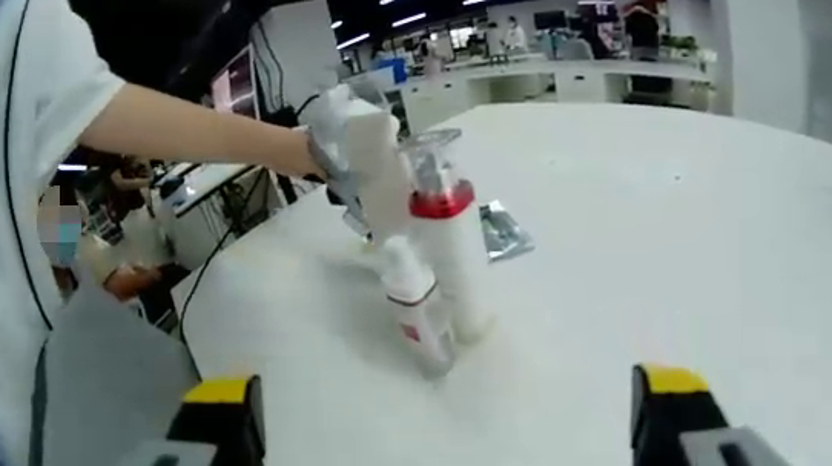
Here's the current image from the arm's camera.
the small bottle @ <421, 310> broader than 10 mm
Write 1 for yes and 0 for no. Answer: 1
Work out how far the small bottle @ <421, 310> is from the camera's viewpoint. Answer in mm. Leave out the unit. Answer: 199
